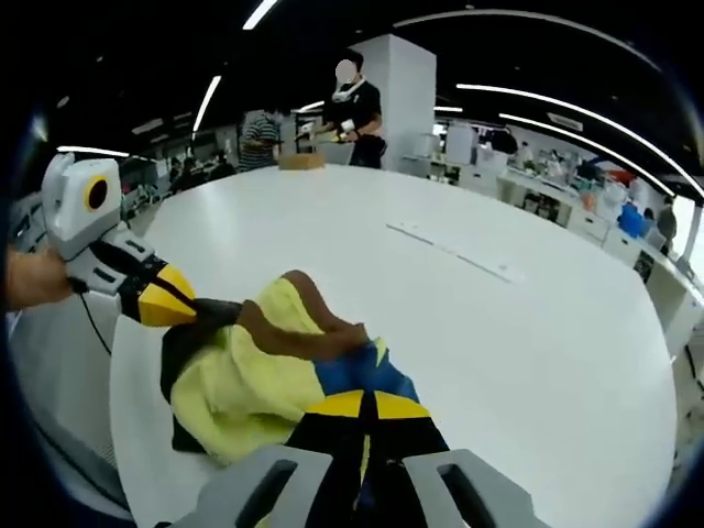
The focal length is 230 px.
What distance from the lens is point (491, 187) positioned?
1.867m

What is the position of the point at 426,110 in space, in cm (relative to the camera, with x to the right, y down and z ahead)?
(89.3, -241.4, 254.9)

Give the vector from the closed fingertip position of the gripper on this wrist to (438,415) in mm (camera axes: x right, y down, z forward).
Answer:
(52, 56, 37)

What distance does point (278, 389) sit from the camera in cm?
11.2

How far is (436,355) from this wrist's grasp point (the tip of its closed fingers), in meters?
0.109

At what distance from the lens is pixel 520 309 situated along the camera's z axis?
266mm

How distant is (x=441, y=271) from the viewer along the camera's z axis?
34.3cm

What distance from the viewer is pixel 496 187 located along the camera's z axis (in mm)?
1841

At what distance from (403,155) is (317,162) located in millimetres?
1827

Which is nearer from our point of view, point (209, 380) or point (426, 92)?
point (209, 380)

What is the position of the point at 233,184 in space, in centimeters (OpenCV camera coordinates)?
(-70.4, -53.2, 105.1)

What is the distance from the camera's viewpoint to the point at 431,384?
0.190 m

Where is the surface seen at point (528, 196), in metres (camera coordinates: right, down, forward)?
(3.125, -1.612, 3.373)

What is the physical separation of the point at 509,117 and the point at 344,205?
5950mm

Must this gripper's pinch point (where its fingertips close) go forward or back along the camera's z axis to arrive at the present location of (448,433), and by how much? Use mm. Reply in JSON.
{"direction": "forward", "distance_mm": 22}

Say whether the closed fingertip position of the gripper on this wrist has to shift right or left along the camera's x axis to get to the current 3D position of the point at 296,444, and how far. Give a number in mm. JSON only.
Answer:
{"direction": "left", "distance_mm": 33}

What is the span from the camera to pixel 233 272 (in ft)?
1.112

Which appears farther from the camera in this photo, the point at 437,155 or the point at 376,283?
the point at 437,155

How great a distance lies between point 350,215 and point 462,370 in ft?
1.438

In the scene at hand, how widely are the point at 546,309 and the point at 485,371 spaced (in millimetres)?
168

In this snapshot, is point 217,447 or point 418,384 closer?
point 217,447

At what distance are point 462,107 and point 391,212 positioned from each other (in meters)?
5.886

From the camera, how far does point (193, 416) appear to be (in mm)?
100

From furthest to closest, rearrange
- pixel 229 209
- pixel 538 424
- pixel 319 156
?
pixel 319 156 → pixel 229 209 → pixel 538 424

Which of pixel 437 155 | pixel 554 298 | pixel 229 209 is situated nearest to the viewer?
pixel 554 298

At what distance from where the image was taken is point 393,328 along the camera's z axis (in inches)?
9.81

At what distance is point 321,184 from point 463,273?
702 mm
